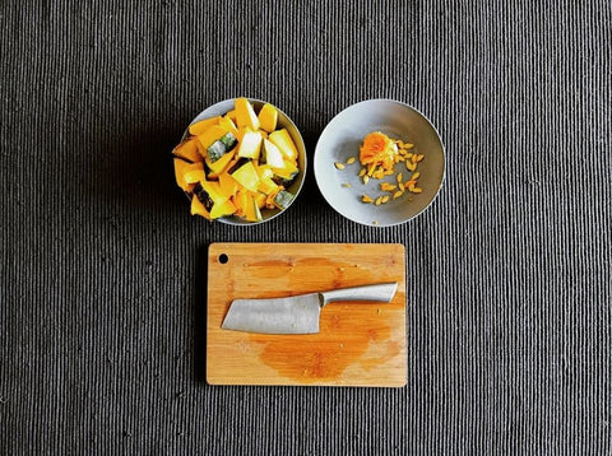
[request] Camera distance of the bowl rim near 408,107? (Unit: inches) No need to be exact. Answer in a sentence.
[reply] Along the camera's viewing axis, the bowl rim near 408,107 is 63 in out.
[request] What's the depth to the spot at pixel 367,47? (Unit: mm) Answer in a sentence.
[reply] Relative to the camera, the spot at pixel 367,47 sits at a depth of 1669 mm.
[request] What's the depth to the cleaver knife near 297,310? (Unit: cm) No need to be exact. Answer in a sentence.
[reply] The cleaver knife near 297,310 lies at roughly 160 cm from the camera.
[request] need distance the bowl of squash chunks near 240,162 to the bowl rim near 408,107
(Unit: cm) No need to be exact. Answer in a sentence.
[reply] The estimated distance from the bowl rim near 408,107 to the bowl of squash chunks near 240,162 is 30 cm.
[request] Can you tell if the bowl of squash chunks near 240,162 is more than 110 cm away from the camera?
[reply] Yep.
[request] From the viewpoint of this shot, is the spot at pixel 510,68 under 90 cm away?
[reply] Nope.
